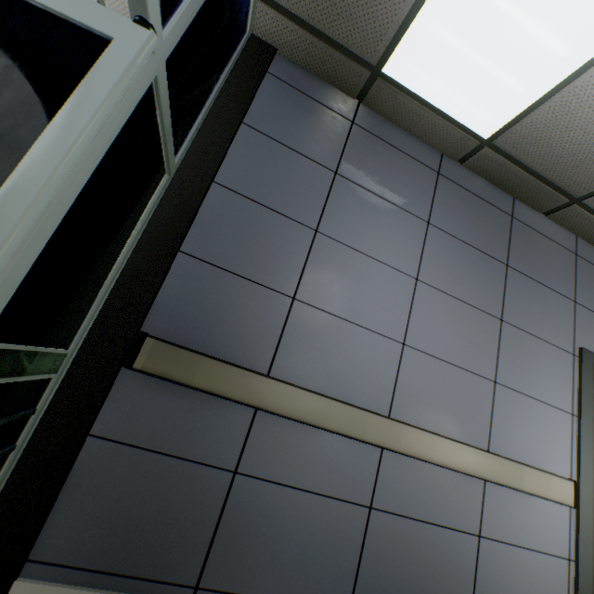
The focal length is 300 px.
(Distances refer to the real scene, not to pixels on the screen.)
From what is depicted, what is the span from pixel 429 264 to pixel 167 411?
6.40ft

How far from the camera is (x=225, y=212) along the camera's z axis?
178 centimetres

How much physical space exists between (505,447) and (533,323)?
1.02 meters

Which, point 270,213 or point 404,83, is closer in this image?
point 270,213

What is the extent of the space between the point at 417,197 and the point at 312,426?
183cm

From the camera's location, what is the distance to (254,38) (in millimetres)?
2078

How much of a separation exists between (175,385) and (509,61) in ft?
8.74

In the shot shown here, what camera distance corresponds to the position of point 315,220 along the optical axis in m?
1.96

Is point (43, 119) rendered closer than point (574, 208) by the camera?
Yes

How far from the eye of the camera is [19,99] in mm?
791

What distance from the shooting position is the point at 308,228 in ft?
6.34

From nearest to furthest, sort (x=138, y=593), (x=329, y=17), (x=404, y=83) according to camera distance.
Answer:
(x=138, y=593) < (x=329, y=17) < (x=404, y=83)

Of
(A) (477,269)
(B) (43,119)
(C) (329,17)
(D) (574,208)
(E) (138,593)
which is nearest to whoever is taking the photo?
(B) (43,119)

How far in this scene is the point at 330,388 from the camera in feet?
5.78

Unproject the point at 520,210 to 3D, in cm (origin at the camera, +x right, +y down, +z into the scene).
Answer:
(200, -78, 266)

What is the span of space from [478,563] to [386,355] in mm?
1383

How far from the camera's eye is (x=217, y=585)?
139cm

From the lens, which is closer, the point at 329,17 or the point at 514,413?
the point at 329,17

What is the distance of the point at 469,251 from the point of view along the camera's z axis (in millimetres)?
2354

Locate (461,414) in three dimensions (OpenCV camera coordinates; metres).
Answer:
(1.12, 0.80, 2.02)

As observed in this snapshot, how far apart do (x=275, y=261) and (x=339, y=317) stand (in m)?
0.53

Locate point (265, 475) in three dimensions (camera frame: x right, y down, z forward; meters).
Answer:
(-0.16, 0.93, 1.55)

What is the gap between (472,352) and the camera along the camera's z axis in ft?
7.08
